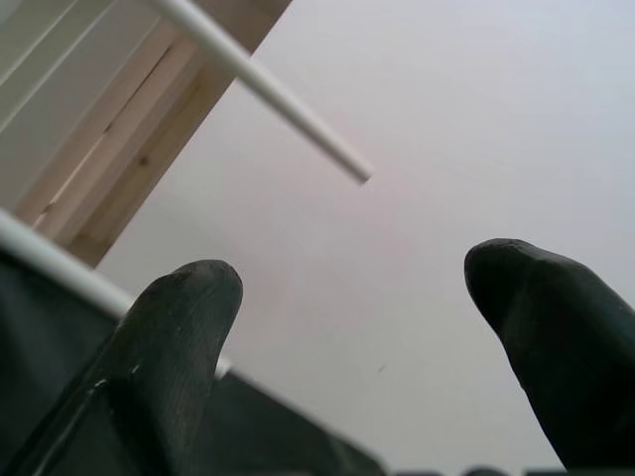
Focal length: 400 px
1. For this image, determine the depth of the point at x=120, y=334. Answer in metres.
0.065m
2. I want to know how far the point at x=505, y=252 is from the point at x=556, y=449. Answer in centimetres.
4.0cm
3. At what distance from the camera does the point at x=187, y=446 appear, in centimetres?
7.3cm
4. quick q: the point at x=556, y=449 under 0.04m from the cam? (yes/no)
no
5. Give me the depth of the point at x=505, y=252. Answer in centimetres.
9.0cm
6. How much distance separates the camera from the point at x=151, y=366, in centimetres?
6.1cm
